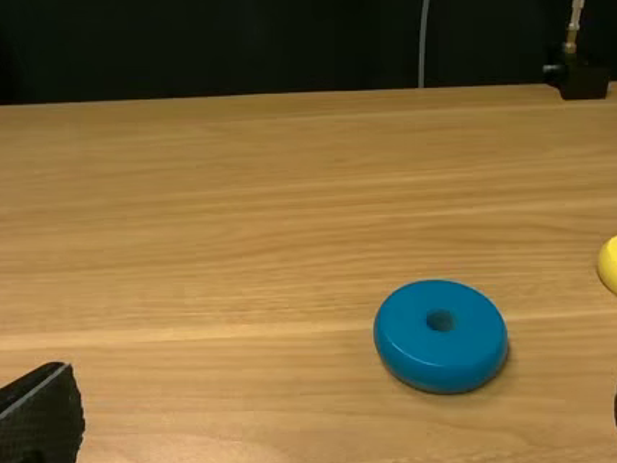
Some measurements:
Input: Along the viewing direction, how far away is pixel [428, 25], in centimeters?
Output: ~65.1 cm
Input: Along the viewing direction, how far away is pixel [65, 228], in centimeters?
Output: ~40.9 cm
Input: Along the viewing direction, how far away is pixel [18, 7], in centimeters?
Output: ~63.9 cm
